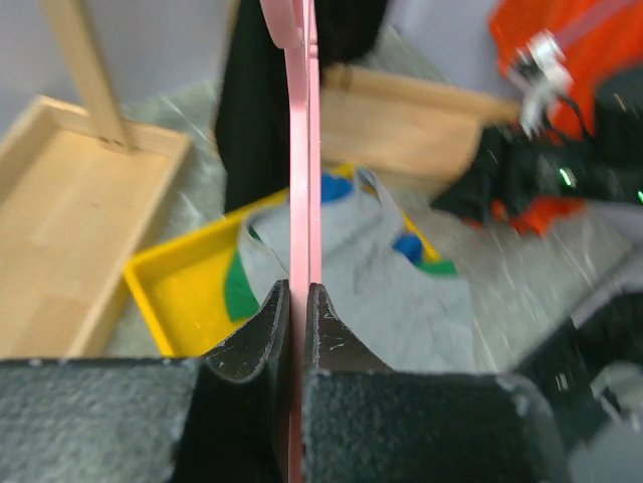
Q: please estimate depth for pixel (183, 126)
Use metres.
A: About 0.672 m
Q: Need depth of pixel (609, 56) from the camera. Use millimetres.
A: About 523 mm
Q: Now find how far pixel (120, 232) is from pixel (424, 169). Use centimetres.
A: About 47.3 cm
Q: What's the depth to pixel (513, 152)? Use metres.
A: About 0.364 m
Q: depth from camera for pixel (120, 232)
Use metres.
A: About 0.548 m
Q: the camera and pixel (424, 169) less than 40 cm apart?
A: No
